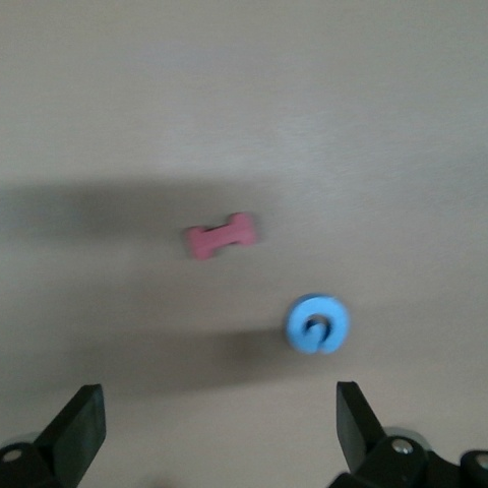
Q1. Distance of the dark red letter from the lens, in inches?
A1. Seen from the camera, the dark red letter lies at a depth of 7.9 inches.

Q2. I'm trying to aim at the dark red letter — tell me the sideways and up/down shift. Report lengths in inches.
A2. Before approaching the dark red letter, the arm must first move 0.1 inches left and 2.3 inches up.

